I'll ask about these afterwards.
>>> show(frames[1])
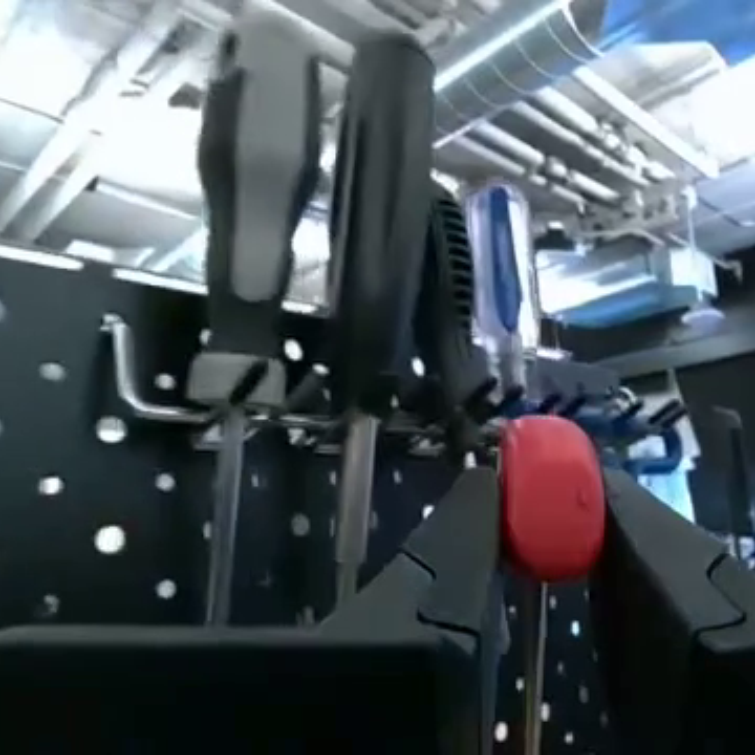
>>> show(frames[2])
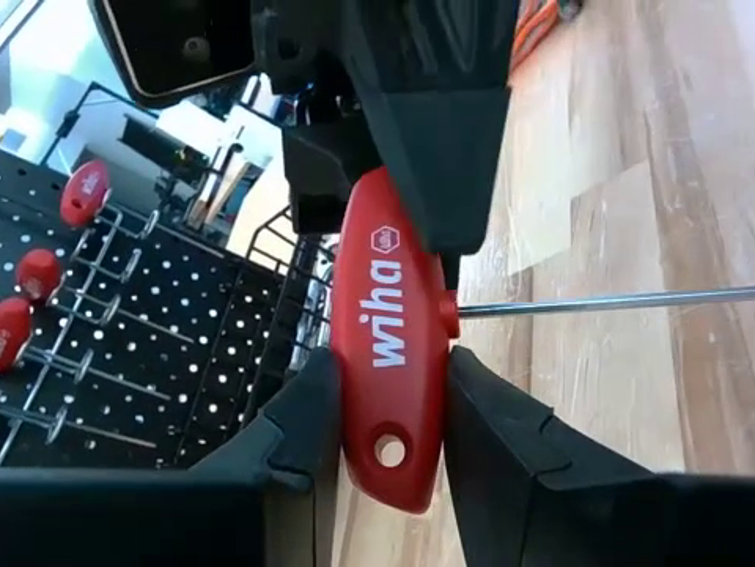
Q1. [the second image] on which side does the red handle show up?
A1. Left

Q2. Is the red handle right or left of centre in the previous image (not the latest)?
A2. Right

